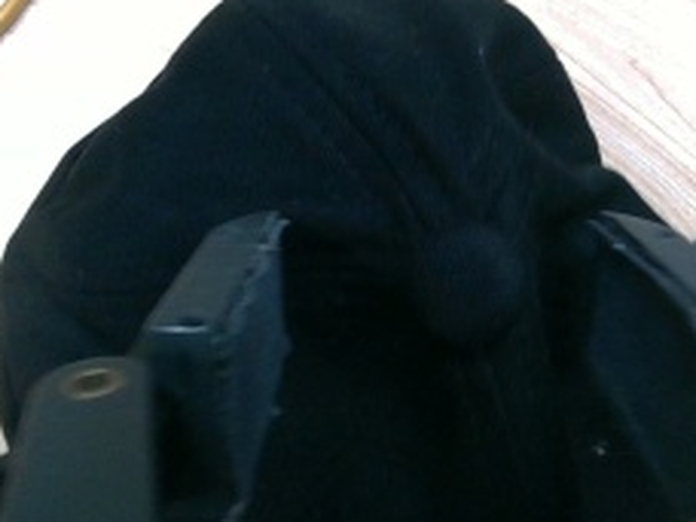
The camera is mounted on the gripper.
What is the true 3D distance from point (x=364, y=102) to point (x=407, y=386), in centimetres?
Approx. 4.8 centimetres
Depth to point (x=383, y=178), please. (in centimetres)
Approx. 10.6 centimetres
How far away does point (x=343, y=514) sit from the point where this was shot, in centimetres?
Approx. 10.8 centimetres
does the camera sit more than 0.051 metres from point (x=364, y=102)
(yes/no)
Yes
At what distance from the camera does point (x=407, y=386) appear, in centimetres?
Approx. 11.3 centimetres
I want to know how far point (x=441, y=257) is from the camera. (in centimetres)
Approx. 10.4 centimetres
